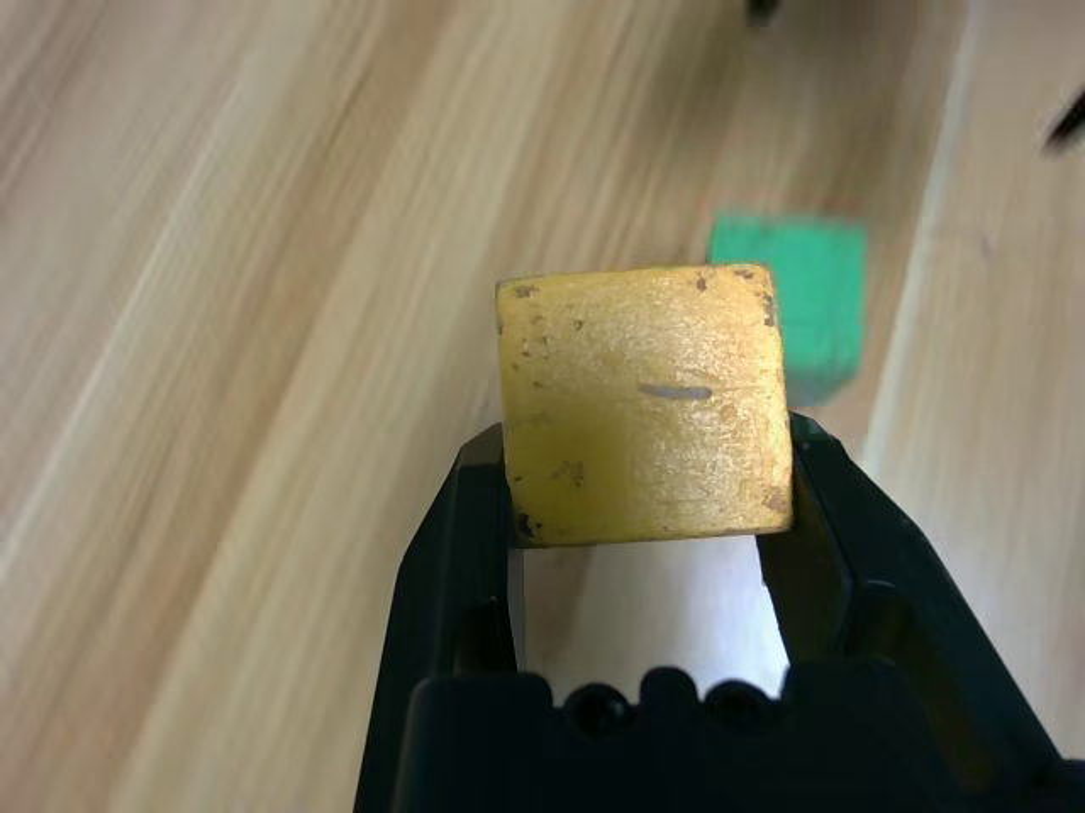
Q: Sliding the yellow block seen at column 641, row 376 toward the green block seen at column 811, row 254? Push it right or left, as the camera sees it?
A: right
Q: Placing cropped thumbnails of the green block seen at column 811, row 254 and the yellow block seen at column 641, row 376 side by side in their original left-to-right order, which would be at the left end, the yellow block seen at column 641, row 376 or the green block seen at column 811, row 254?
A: the yellow block
